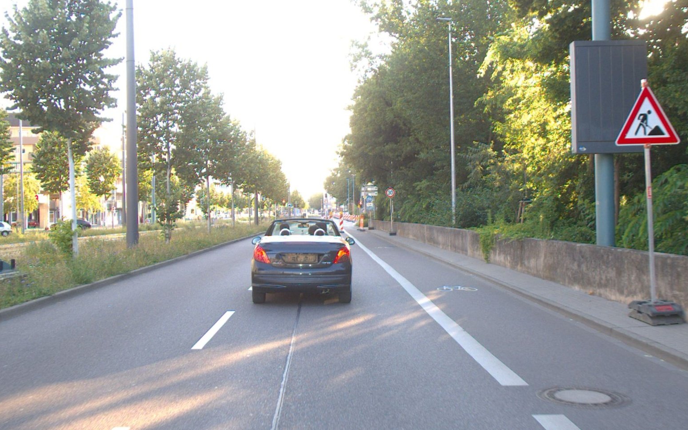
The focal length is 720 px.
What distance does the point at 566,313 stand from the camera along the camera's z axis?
10.8 meters

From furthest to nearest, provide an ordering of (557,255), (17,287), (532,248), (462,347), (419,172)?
(419,172)
(532,248)
(557,255)
(17,287)
(462,347)

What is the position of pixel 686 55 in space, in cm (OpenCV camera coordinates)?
(645, -286, 1336)

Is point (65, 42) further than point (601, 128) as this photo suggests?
Yes

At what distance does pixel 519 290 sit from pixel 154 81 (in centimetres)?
1804

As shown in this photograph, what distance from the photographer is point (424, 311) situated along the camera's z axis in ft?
35.9

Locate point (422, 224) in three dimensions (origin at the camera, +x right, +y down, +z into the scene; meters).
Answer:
(3.75, 0.42, 34.46)

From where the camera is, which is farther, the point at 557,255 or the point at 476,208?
the point at 476,208

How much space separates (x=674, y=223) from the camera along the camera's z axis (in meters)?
11.5

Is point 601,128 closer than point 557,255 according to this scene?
Yes

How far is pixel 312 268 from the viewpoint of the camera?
37.2 ft

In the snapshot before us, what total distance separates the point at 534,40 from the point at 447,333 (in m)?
10.3

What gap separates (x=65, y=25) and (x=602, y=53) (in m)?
11.6

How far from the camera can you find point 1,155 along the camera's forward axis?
37.0m

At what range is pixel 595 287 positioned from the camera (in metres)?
12.2

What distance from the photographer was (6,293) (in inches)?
427

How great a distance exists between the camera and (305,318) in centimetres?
1047

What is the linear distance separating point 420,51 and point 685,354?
77.6 ft

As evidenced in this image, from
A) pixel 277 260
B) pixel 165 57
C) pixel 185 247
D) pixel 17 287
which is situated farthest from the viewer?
pixel 165 57

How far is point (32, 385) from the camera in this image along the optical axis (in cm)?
659

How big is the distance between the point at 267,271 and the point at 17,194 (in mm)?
71742

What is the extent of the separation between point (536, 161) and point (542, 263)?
18.9 ft

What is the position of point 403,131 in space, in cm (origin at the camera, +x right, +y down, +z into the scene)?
(391, -524, 4752)
